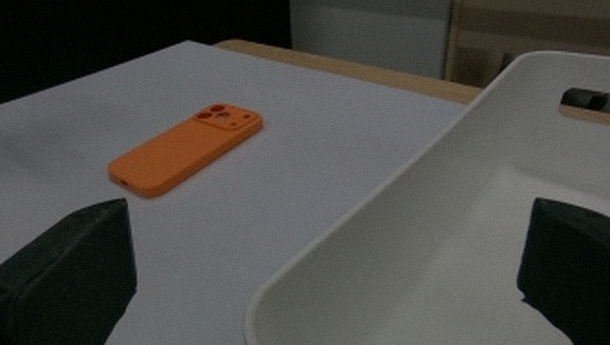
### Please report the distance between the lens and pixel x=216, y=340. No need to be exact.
About 8in

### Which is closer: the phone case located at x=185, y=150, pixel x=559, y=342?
Pixel x=559, y=342

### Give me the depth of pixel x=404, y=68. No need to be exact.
About 63in

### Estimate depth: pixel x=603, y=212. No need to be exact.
About 11in

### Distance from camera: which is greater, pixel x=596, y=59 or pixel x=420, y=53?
Pixel x=420, y=53

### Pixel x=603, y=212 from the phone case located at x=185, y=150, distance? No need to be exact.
About 13in

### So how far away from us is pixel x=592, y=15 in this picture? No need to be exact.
About 45in

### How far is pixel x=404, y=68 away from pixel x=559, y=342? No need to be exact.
About 59in

